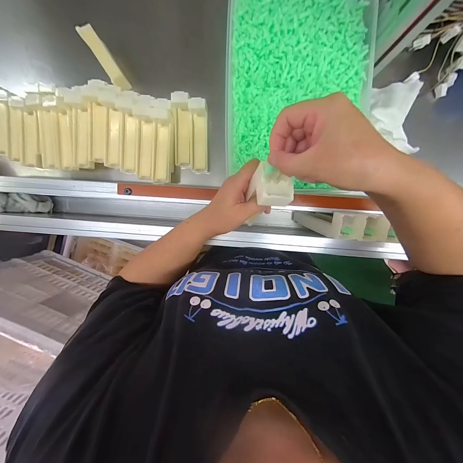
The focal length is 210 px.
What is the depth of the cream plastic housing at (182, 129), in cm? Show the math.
Opposite edges: (179, 91), (185, 167)
Real span ≈ 16.5 cm
Span in pixels = √((185 − 179)² + (167 − 91)²) = 76 px
Depth = focal length × real span ÷ span in pixels = 210 × 16.5 ÷ 76 = 45.6 cm
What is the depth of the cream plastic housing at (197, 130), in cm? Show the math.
Opposite edges: (197, 97), (201, 173)
Real span ≈ 16.4 cm
Span in pixels = √((201 − 197)² + (173 − 97)²) = 76 px
Depth = focal length × real span ÷ span in pixels = 210 × 16.4 ÷ 76 = 45.3 cm
